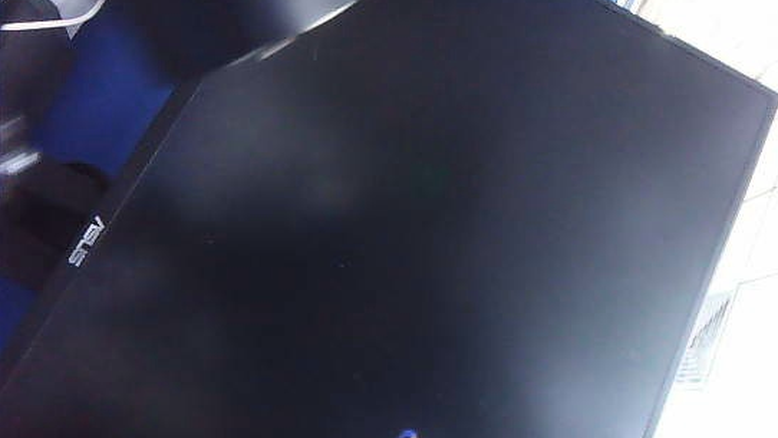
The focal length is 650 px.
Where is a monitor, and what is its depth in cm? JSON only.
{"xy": [399, 239], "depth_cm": 40.4}
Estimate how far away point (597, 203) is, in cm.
41.8
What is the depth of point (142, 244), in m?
0.389
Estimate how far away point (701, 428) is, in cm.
278.2
